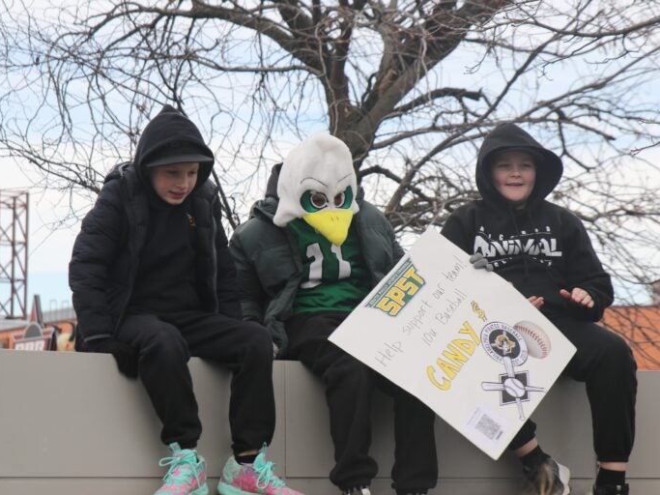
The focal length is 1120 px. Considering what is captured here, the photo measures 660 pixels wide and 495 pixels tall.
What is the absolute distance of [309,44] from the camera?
814cm

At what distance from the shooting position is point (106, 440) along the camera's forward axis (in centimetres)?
411

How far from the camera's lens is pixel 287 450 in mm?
4553

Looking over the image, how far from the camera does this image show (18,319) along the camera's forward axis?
46926 millimetres

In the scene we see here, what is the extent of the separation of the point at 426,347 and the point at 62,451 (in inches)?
57.9

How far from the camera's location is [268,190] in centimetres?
515

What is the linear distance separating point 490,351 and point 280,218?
108cm

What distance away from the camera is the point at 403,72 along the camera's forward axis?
777 cm

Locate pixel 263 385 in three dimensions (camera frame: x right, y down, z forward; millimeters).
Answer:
(-253, 522, 4252)

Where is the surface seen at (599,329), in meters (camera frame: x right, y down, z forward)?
(1.16, 0.35, 4.83)

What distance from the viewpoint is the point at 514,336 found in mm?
4635

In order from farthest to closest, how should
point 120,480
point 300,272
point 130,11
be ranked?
1. point 130,11
2. point 300,272
3. point 120,480

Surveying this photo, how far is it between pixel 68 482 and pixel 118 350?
0.50 meters

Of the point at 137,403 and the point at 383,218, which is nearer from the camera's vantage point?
the point at 137,403

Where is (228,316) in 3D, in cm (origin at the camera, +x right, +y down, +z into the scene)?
(-42, 28, 460)

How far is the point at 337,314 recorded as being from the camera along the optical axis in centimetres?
484

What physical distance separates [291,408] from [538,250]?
133cm

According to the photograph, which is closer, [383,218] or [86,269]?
[86,269]

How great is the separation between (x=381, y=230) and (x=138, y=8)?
355cm

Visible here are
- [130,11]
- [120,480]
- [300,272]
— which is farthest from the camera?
[130,11]

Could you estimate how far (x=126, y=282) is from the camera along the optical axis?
14.1 ft

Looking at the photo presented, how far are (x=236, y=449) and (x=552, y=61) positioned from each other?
7.86ft

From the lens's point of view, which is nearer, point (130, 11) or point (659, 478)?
point (659, 478)
